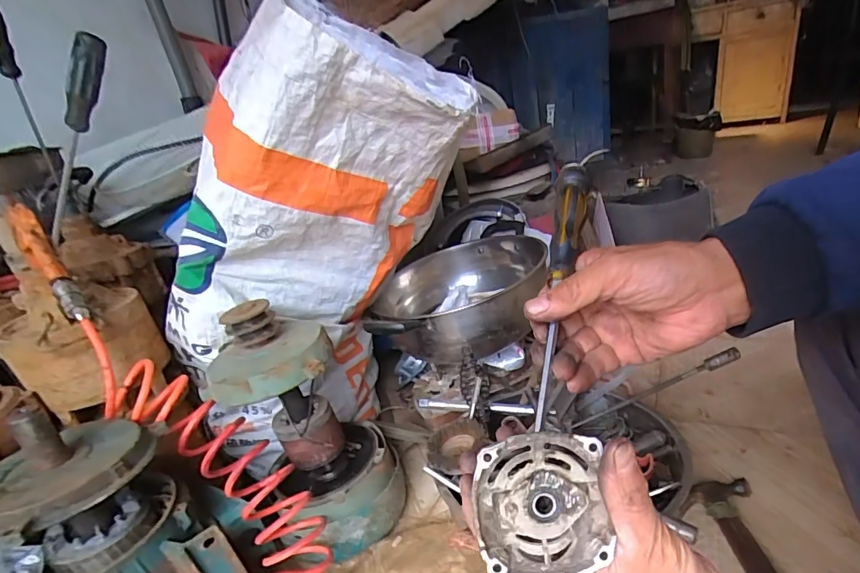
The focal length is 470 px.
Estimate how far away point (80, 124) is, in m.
0.566
